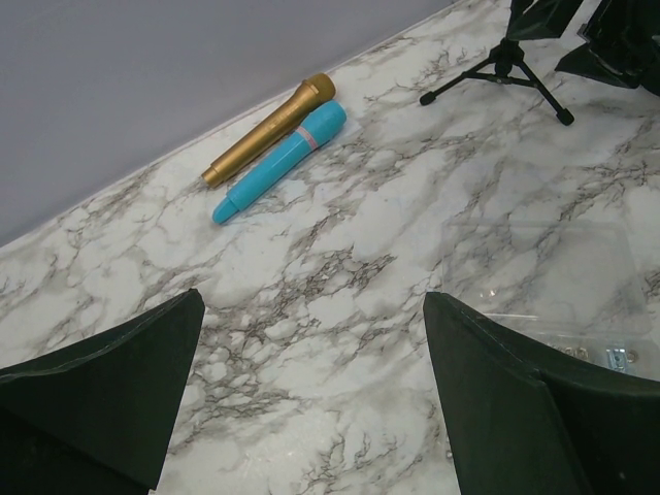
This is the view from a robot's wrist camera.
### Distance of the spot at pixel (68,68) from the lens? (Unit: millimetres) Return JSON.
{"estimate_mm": 475}

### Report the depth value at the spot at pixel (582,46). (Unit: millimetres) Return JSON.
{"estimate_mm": 419}

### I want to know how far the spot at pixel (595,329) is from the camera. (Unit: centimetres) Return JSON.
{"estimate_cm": 43.1}

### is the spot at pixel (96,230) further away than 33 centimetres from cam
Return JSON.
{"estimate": true}

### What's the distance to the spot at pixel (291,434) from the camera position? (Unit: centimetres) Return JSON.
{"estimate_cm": 44.3}

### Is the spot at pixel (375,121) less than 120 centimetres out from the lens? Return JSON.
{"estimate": true}

